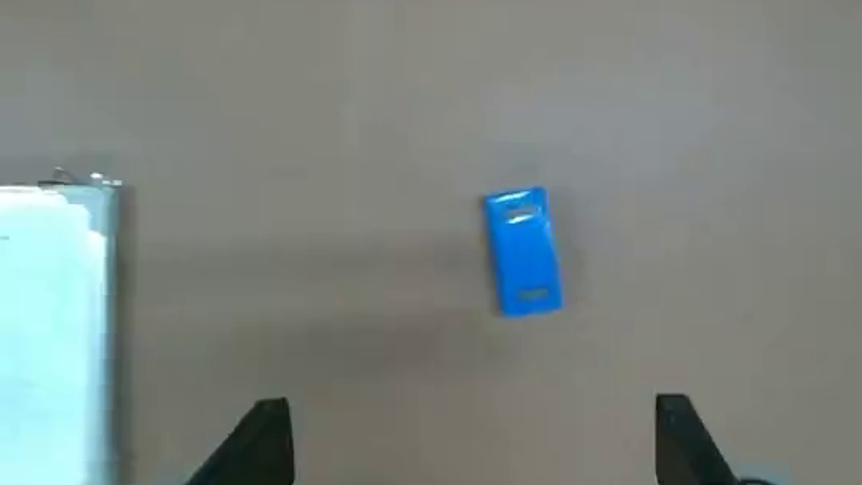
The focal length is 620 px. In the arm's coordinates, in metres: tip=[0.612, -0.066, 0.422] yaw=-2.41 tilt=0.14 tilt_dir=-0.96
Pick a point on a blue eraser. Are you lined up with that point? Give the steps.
Blue eraser: pixel (519, 220)
Going straight down, the gripper lands at: (497, 253)
Offset right in the picture ≈ 0.019 m
Offset up in the picture ≈ 0.029 m
Picture right, in the arm's axes = (cos(yaw), sin(yaw)) = (cos(-2.41), sin(-2.41)) = (-0.744, -0.668)
Picture up, in the arm's axes = (-sin(yaw), cos(yaw)) = (0.668, -0.744)
Move = offset right × picture right + offset up × picture up = 0.019 × (-0.744, -0.668) + 0.029 × (0.668, -0.744) = (0.005, -0.034) m
Goal = tip + move = (0.612, -0.066) + (0.005, -0.034) = (0.617, -0.100) m
Length of the move = √(0.005² + (-0.034)²) = 0.034 m
Lined up (within 0.02 m)? 0.034 ≥ 0.02, so no
